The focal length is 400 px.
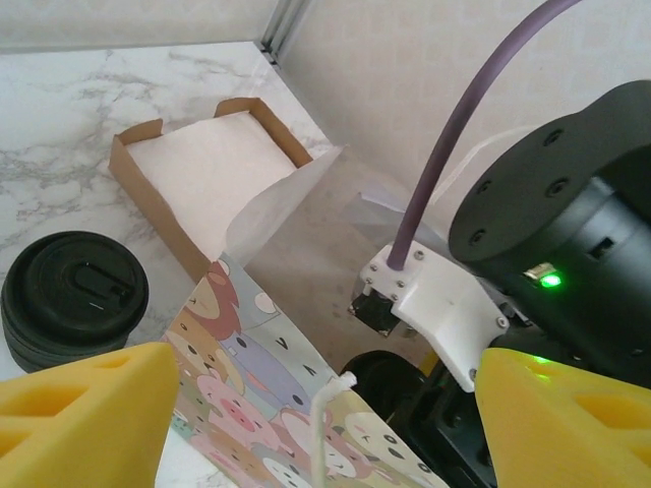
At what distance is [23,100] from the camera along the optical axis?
0.43 meters

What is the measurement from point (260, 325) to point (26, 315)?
18.5 centimetres

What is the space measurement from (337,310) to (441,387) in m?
0.14

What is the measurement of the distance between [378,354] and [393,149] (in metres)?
0.47

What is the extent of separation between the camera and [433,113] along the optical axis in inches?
23.98

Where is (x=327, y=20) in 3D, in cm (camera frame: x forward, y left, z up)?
(66.8, -0.5, 37.4)

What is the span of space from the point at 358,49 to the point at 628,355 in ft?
2.11

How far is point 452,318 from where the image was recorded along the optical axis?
0.19 metres

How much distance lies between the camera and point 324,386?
160mm

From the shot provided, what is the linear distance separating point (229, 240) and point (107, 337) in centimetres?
16.7

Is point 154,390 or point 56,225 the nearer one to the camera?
point 154,390

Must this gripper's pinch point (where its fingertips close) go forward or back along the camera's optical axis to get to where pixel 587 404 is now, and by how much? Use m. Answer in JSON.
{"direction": "back", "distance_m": 0.026}

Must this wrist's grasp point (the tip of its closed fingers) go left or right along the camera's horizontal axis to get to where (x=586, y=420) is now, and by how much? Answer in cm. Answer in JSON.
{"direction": "right", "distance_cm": 4.0}

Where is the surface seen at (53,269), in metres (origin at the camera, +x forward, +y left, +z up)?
(0.261, 0.179, -0.018)

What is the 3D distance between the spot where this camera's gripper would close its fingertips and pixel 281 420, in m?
0.13

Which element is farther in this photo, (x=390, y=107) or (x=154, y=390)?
(x=390, y=107)

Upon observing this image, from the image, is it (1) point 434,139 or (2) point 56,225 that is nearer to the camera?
(2) point 56,225

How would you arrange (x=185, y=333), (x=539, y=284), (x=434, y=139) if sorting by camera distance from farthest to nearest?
1. (x=434, y=139)
2. (x=185, y=333)
3. (x=539, y=284)

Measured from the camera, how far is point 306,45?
0.71 m

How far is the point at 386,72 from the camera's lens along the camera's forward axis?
0.64m

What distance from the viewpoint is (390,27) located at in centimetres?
60.3

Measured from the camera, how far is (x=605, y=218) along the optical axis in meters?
0.10

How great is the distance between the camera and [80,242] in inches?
11.02

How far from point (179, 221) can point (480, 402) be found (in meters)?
0.38

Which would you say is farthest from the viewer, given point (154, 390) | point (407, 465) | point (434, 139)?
point (434, 139)

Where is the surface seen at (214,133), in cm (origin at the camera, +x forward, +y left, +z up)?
(49.2, 13.6, 13.5)

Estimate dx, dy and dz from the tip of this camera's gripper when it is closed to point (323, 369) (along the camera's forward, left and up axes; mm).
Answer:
(59, 1, -20)
